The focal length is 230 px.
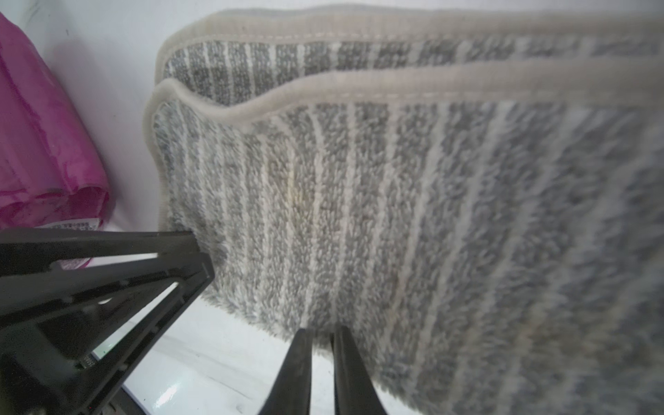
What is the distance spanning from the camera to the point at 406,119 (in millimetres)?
74

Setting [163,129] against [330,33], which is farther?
[163,129]

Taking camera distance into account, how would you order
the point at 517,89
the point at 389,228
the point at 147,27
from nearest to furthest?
the point at 517,89 < the point at 389,228 < the point at 147,27

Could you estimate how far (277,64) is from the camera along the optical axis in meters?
0.09

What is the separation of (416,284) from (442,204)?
0.100 ft

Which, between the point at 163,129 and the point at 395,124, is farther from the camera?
the point at 163,129

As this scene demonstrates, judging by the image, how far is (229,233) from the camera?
0.385 feet

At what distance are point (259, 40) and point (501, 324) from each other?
0.422 feet

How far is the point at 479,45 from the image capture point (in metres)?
0.07

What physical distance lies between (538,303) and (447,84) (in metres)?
0.07

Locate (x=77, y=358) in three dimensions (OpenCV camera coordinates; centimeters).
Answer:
(-10.3, 5.8, 9.6)

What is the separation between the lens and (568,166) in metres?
0.06

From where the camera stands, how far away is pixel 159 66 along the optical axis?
113 millimetres

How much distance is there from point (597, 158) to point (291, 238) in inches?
3.94

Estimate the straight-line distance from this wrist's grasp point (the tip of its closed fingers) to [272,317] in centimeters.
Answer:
4.0

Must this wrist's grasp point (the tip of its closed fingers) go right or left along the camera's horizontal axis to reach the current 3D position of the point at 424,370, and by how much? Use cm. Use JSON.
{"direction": "right", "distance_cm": 3.9}

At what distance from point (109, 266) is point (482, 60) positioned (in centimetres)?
14.1

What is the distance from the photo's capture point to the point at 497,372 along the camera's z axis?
83mm

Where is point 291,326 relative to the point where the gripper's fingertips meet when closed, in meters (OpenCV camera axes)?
(-0.018, 0.005, 0.022)

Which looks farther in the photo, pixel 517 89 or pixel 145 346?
pixel 145 346

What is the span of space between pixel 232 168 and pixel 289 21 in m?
0.06

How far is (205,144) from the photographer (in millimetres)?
109

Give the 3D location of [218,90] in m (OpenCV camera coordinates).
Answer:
(-0.046, -0.047, 0.100)

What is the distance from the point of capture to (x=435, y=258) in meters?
0.08

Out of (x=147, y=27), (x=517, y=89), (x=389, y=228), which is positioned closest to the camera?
(x=517, y=89)

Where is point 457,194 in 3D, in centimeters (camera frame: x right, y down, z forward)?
(4.3, -0.4, 7.6)

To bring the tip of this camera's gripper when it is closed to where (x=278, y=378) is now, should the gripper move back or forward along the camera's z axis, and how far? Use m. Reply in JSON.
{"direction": "back", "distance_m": 0.028}
